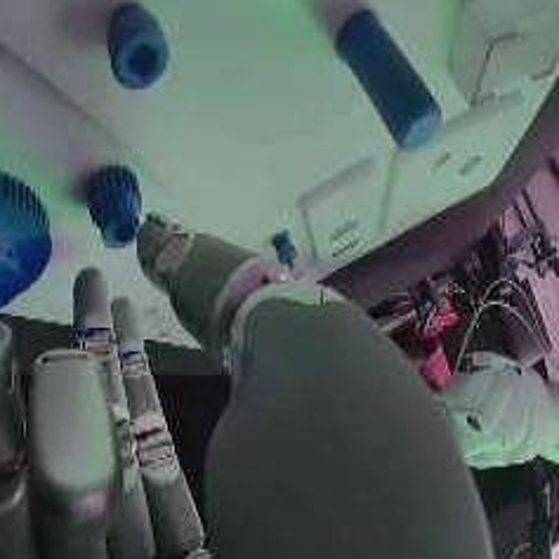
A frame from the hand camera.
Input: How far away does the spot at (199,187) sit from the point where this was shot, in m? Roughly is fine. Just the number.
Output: 0.14
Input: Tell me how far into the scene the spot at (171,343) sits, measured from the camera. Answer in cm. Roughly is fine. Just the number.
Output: 31
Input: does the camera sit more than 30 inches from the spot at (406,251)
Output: Nope
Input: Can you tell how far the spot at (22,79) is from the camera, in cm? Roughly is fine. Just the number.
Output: 6
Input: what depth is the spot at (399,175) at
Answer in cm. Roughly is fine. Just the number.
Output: 22
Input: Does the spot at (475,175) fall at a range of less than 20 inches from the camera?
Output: Yep
